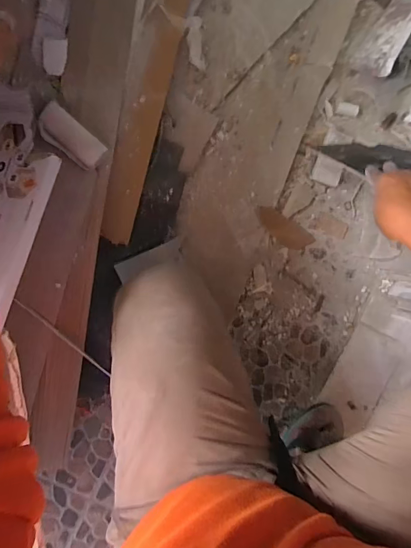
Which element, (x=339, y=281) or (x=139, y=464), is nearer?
(x=139, y=464)

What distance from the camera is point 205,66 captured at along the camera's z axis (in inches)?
26.42

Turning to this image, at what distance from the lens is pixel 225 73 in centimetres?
69.0

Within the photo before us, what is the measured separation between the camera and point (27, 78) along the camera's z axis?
22.00 inches

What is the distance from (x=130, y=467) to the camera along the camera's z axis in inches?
19.44

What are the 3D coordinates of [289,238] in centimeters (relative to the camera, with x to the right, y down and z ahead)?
(17.9, -7.6, 79.1)

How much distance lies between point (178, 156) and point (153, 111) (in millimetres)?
86

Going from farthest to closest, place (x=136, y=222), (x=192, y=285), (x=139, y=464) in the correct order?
(x=136, y=222), (x=192, y=285), (x=139, y=464)

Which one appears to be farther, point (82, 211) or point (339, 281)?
point (339, 281)

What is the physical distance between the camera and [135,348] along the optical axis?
0.501 meters

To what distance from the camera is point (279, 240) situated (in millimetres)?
789

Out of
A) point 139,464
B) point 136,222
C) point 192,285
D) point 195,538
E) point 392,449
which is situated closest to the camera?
point 195,538

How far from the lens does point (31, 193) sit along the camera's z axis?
47.7 centimetres

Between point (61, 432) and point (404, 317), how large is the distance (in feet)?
2.449

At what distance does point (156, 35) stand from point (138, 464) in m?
0.647

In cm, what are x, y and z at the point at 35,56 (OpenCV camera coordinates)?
(-25.7, -33.0, 56.1)

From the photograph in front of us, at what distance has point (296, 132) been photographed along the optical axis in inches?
29.53

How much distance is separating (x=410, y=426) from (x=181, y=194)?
518mm

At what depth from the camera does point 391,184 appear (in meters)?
0.458

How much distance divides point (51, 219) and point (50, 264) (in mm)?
71

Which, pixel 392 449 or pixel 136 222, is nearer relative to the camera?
pixel 392 449

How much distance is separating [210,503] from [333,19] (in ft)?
2.706

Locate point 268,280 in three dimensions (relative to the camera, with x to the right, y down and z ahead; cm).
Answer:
(13.2, 1.4, 78.2)
